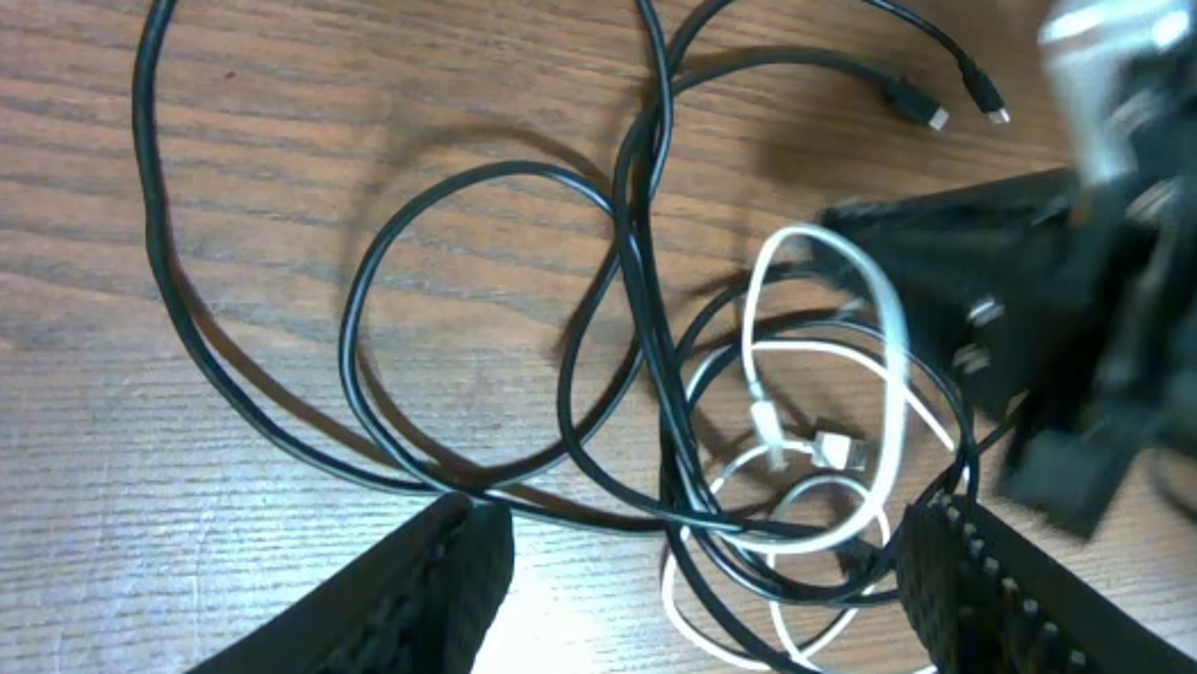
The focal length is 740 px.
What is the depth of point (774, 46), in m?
0.28
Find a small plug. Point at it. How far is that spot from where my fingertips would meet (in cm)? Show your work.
Where the fingertips would meet: at (701, 538), depth ≈ 9.5 cm
Small plug: at (918, 105), depth ≈ 29.8 cm
Forward = object depth - fingertip depth = 29.8 - 9.5 = 20.3 cm
Right of the fingertips ≈ 8.5 cm
Down from the fingertips ≈ -10.3 cm
Straight-line distance = sqrt(forward^2 + right^2 + down^2) = sqrt(20.3^2 + 8.5^2 + (-10.3)^2) = 24.3 cm
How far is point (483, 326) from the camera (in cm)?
24.7
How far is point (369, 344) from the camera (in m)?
0.23
